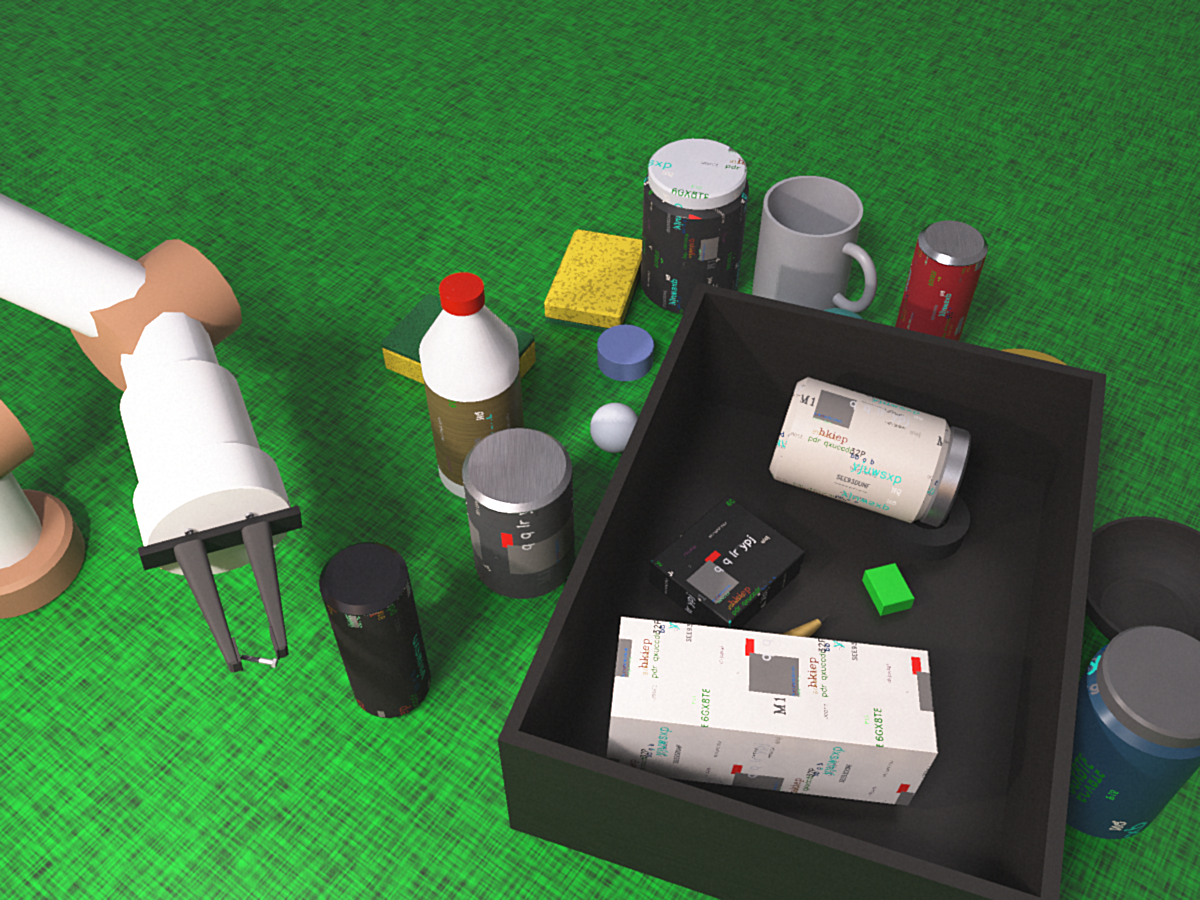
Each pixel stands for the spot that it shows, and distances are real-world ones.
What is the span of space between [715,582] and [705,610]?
21mm

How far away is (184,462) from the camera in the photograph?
658 millimetres

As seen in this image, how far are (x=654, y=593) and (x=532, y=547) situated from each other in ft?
0.347

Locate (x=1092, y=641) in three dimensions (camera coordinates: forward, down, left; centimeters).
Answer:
(82.8, 13.5, -34.6)

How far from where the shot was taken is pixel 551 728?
0.741 m

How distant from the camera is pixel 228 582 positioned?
2.827 ft

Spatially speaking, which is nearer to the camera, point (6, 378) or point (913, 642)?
point (913, 642)

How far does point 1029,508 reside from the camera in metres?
0.901

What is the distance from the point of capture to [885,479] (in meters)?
0.820

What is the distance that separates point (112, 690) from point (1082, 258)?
902 mm

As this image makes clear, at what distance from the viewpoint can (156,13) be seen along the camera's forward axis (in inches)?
54.56

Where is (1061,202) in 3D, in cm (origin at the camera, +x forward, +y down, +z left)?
(115.1, -24.2, -45.1)

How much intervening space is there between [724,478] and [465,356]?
0.238 m

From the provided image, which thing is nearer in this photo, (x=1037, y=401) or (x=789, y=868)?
(x=789, y=868)

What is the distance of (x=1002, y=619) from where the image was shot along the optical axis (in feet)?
2.745

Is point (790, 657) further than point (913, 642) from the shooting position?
No

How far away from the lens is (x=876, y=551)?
2.872 ft
